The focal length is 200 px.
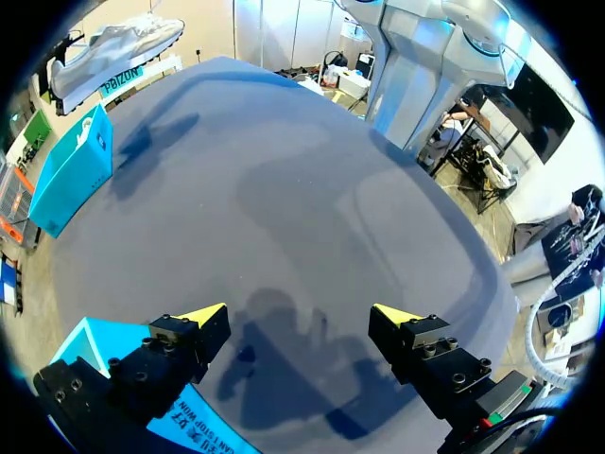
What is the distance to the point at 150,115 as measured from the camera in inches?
17.34

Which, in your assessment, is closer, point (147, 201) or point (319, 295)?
point (319, 295)

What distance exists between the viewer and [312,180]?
359mm

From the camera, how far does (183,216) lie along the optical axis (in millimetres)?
304

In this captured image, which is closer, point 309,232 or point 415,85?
point 309,232

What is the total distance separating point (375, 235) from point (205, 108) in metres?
0.558

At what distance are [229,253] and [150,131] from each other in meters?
0.471

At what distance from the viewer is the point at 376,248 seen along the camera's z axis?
1.026 feet

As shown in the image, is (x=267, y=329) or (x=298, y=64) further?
(x=298, y=64)

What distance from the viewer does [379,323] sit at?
0.094 metres

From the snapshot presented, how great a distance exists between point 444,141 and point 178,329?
1.777 meters

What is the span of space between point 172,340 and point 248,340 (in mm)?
205

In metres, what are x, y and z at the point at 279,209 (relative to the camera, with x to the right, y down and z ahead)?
(-0.035, -0.036, 0.326)

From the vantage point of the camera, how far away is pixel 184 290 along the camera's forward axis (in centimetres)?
25.3

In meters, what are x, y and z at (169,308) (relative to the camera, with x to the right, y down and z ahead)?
(-0.197, 0.116, 0.238)

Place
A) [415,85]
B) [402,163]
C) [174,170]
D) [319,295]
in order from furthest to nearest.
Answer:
[415,85] → [402,163] → [174,170] → [319,295]

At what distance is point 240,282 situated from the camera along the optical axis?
270 millimetres

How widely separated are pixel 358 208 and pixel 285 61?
265.4 centimetres

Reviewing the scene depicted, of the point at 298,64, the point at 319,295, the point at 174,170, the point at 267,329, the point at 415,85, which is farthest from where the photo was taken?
the point at 298,64

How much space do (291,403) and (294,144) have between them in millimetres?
468

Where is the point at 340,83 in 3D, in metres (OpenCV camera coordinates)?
(0.490, -1.809, 1.923)

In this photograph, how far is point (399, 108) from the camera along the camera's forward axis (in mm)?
588

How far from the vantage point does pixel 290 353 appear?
0.770ft
